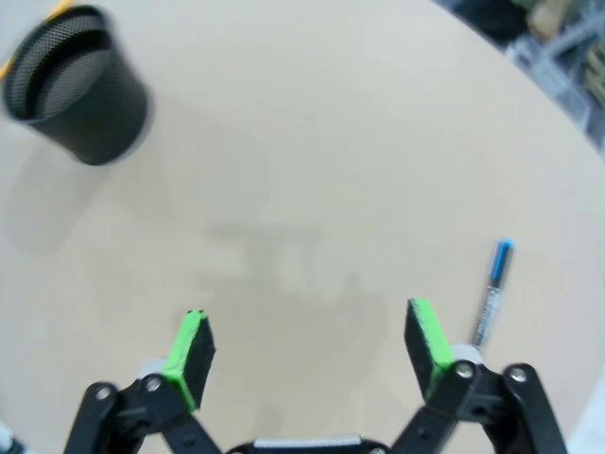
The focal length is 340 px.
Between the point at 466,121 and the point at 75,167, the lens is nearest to the point at 75,167.
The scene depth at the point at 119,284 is 228 millimeters.
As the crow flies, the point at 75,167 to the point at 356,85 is 240 millimeters.
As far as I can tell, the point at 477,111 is 283 millimeters from the camera.
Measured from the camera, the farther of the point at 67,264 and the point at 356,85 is the point at 356,85.
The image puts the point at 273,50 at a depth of 257 millimeters.
